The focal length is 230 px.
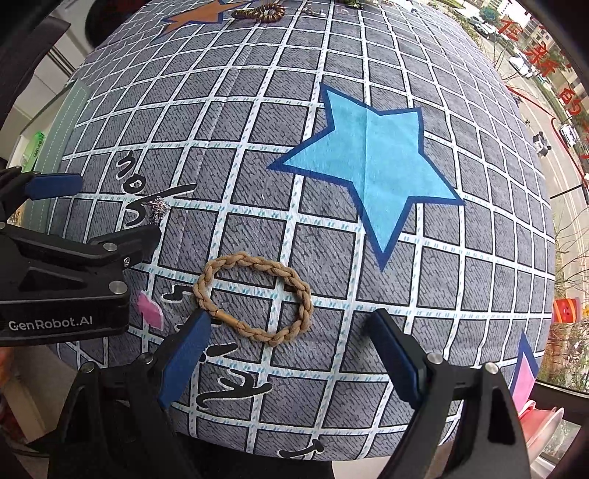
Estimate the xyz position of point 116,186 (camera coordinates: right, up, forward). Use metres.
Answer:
(-0.140, 0.053, 0.139)

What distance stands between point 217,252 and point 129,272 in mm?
69

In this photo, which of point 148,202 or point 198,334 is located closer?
point 198,334

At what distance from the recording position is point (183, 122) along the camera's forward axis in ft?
0.487

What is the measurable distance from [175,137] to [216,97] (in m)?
0.050

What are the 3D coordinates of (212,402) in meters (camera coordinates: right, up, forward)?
(-0.048, -0.097, 0.116)

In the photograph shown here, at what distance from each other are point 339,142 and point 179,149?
118 mm

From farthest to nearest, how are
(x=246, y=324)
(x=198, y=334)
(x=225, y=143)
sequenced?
(x=225, y=143)
(x=246, y=324)
(x=198, y=334)

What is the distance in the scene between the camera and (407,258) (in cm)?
13.2

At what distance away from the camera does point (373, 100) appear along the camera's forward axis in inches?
6.05

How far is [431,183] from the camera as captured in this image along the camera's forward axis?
0.141 m

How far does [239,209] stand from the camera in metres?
0.137

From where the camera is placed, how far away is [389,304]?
0.128 metres

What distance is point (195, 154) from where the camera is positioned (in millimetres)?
143

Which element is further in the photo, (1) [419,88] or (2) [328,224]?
(1) [419,88]

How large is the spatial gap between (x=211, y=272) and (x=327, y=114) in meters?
0.141

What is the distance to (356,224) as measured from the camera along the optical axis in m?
0.136

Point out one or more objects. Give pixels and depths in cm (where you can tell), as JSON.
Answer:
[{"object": "pendant", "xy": [158, 207], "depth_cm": 13.6}, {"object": "grey checked cloth", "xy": [257, 122], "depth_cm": 14.8}, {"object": "tan braided bracelet", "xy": [257, 262]}]
